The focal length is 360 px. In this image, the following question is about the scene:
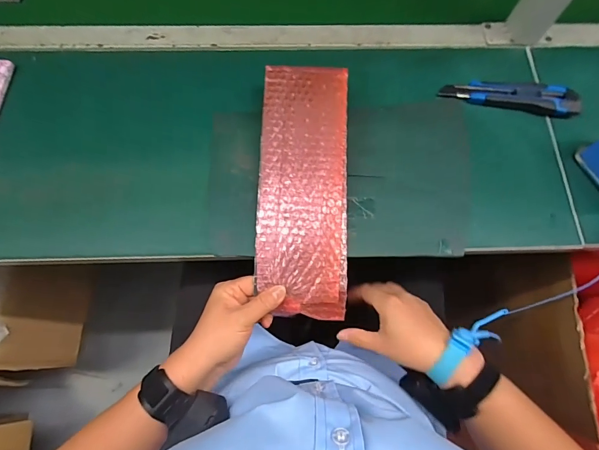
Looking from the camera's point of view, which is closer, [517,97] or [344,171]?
[344,171]

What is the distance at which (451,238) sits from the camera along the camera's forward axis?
423 millimetres

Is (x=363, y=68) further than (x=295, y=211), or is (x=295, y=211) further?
(x=363, y=68)

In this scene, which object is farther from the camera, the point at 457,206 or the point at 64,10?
the point at 64,10

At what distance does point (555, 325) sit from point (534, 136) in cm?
33.6

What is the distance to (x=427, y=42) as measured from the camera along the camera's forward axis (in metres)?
0.519

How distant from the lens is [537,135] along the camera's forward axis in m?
0.471

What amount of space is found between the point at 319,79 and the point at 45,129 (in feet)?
1.199

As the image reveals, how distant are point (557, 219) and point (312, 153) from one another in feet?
1.033

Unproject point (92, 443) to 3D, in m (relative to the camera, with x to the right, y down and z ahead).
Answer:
(-0.205, 0.216, 0.351)

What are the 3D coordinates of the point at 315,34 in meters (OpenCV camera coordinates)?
(0.024, -0.280, 0.523)

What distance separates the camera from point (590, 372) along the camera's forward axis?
529 mm

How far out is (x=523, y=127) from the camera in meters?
0.474

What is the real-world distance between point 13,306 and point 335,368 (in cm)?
74.3

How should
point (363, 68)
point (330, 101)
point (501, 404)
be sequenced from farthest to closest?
point (363, 68)
point (330, 101)
point (501, 404)

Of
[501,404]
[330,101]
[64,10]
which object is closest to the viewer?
[501,404]

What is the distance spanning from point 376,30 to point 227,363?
485mm

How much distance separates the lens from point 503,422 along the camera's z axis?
356 mm

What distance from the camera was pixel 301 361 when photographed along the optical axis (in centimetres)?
40.6

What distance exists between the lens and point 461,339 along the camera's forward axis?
0.390 metres

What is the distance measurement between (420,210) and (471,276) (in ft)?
1.188

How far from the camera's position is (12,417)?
961 mm

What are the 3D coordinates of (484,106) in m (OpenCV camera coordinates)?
(0.250, -0.160, 0.481)
